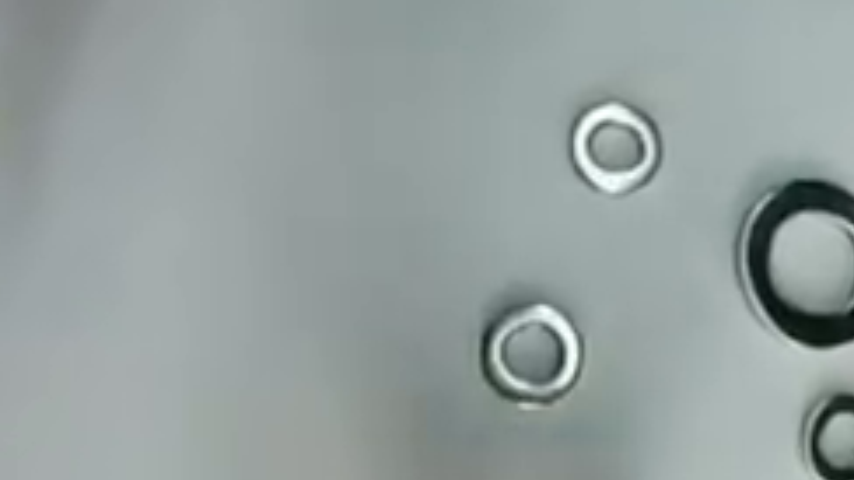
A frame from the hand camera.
Input: I'd like to know the width of the small washer at pixel (614, 117).
A) 4.5 inches
B) 0.7 inches
C) 1.3 inches
D) 2.4 inches
Output: B
